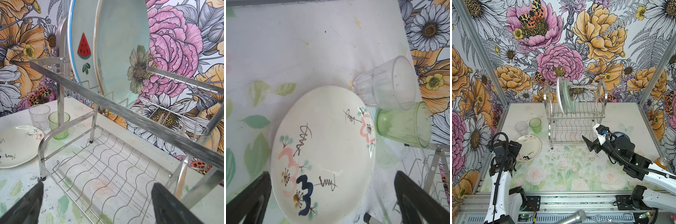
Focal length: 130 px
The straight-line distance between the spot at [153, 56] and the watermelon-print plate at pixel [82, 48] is 423 mm.
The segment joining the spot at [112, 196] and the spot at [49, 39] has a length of 752 mm.
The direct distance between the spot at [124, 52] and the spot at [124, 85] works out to 59 mm.
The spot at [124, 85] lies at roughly 271 mm from the camera.
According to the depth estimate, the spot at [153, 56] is 548 mm from the camera.
